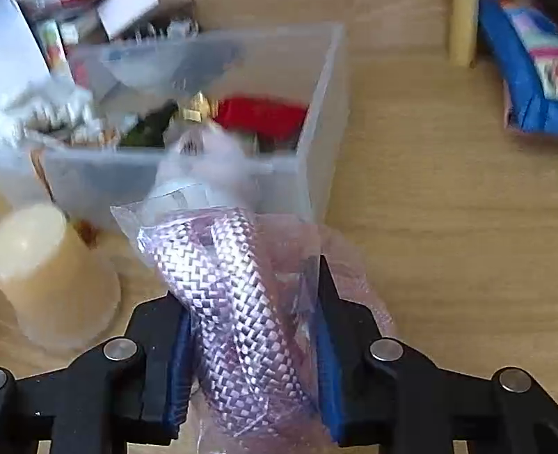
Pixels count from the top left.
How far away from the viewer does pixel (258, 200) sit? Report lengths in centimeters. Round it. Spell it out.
Twenty-one centimetres

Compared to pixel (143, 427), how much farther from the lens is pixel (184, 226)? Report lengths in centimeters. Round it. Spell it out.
Four centimetres

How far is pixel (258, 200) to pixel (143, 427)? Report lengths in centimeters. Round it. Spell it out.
Fifteen centimetres

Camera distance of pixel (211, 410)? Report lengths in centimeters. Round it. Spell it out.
Nine centimetres

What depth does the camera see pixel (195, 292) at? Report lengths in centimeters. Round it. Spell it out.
Ten centimetres

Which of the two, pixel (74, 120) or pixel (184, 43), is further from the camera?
Pixel (184, 43)

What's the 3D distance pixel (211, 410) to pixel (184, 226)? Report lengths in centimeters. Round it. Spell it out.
Five centimetres

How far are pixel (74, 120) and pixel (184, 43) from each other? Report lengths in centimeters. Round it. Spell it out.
Twelve centimetres

